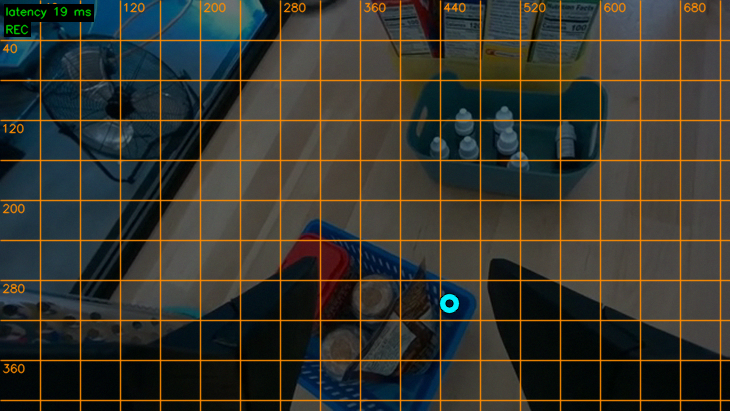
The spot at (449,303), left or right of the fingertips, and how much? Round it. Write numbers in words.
right: five centimetres
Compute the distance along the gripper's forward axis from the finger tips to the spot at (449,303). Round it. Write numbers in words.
thirteen centimetres
